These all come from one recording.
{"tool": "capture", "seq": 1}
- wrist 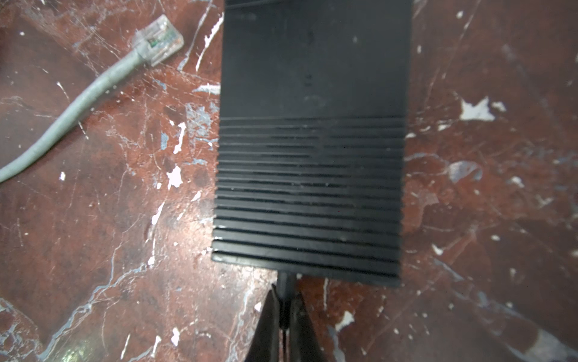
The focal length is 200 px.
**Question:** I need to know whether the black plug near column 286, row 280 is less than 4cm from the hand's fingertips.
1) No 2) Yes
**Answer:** 2) Yes

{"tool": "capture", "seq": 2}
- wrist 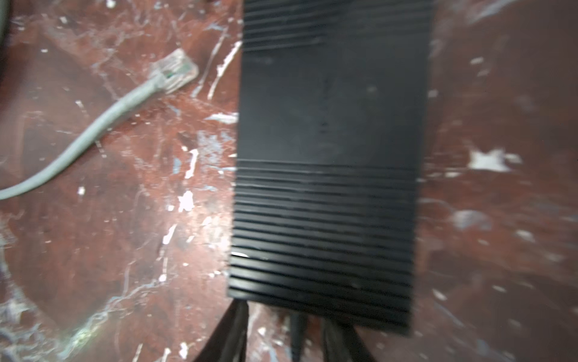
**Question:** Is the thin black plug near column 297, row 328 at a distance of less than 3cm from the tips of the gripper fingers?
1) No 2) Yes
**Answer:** 2) Yes

